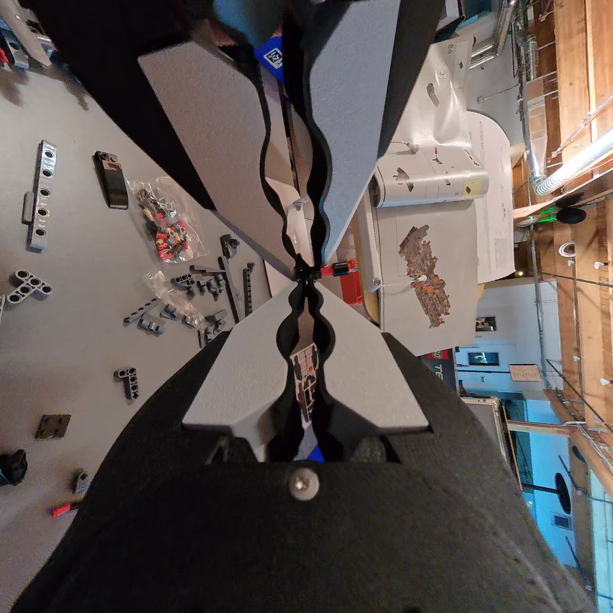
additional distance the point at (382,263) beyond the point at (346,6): 0.33 meters
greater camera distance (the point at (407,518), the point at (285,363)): the point at (285,363)
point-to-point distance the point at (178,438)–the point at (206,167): 0.08 meters
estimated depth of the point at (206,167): 0.08 meters
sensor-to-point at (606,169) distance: 3.62 meters
